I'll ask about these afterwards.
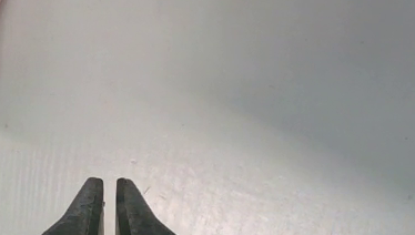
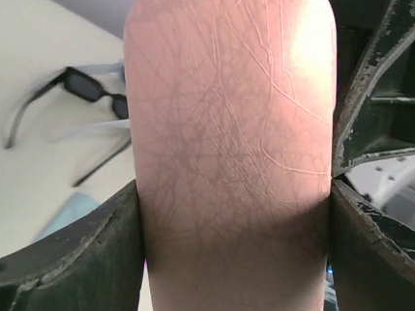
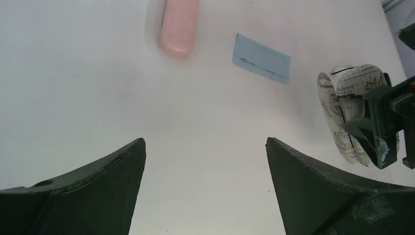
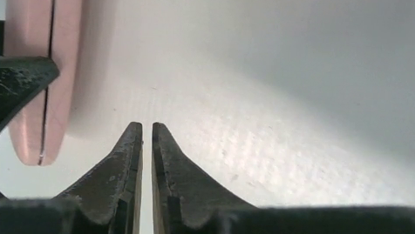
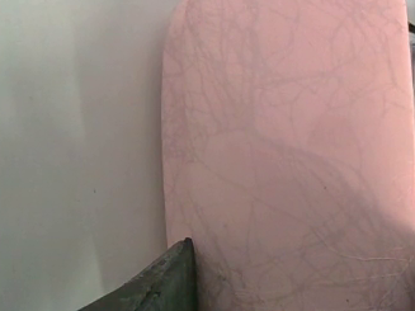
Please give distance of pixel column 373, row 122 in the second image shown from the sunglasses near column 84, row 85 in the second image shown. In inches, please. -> ~21 in.
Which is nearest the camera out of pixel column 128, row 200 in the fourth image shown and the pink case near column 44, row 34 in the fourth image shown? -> Pixel column 128, row 200 in the fourth image shown.
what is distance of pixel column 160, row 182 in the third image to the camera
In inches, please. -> ~12 in.
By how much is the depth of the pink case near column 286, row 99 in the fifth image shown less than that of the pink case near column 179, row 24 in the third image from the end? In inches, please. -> 9 in.
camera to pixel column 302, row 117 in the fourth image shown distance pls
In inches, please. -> ~7 in.
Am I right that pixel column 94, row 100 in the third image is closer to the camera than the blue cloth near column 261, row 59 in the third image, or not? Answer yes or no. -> Yes.
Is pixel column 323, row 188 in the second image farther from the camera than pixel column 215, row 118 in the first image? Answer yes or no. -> No.
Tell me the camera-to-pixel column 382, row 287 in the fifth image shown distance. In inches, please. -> ~5 in.
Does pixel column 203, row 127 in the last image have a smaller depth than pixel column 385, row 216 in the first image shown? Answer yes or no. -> Yes.
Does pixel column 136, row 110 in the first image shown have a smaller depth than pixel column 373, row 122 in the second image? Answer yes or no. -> No.
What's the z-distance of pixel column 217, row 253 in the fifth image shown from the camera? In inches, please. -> ~5 in.
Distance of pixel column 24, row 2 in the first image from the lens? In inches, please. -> ~8 in.
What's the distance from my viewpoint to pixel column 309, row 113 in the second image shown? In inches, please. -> ~5 in.
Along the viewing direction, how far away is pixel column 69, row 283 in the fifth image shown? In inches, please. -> ~6 in.
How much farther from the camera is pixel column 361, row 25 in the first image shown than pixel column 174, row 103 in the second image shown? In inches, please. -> 2 in.
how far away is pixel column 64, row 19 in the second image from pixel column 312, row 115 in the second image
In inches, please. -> ~30 in.
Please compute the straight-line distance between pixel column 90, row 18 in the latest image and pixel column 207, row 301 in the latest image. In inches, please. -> ~3 in.
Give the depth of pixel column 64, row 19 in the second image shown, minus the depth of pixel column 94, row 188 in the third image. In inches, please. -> 27 in.
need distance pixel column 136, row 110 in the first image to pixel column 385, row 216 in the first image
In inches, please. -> ~4 in.
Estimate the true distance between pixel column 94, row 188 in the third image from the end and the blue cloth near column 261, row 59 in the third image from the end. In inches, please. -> ~17 in.
